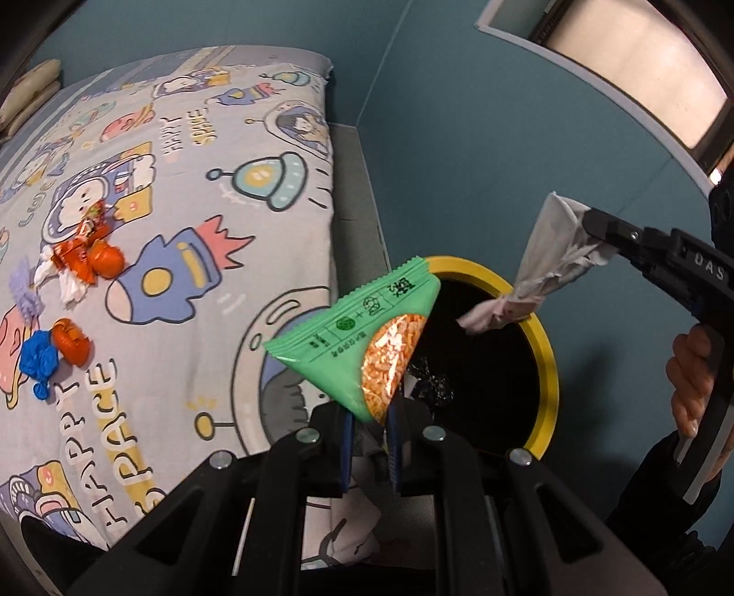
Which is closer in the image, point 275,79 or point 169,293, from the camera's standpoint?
point 169,293

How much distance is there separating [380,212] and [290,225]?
813 mm

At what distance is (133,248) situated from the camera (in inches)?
10.94

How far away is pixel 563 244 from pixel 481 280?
0.187 meters

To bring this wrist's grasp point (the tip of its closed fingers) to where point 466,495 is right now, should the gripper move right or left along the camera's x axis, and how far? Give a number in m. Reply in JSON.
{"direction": "right", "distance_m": 0.023}

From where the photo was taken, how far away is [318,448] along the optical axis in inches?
2.85

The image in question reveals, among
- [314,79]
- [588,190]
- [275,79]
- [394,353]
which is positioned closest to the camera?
[394,353]

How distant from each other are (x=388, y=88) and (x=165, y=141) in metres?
1.112

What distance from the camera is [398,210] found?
95.9 cm

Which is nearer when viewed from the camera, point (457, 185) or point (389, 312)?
point (389, 312)

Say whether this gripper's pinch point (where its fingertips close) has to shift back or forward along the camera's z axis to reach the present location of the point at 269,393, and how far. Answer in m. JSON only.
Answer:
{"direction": "forward", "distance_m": 0.128}

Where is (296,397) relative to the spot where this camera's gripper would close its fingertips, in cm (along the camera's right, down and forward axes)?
(-7.1, 5.1, 13.6)

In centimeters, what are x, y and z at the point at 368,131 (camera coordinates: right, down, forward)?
(0.7, -95.3, 127.4)

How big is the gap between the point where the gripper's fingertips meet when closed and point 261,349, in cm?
18.1

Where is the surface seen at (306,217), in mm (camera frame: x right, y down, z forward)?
(-88, -137, 386)

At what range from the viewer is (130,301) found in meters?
0.249

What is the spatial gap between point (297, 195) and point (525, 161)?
434 millimetres

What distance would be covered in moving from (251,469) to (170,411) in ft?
0.737

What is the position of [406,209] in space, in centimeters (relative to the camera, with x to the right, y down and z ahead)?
(13.3, -34.5, 90.4)

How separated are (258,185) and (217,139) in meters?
0.183

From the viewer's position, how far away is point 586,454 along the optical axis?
0.987 feet

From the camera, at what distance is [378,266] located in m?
1.005

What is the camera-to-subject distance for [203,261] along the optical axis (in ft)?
0.990

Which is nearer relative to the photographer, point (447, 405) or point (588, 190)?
point (588, 190)

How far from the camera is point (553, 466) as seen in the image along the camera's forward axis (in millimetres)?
356

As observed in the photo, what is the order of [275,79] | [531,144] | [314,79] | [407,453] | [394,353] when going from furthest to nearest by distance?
[314,79], [275,79], [531,144], [394,353], [407,453]

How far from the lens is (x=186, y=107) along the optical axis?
440 millimetres
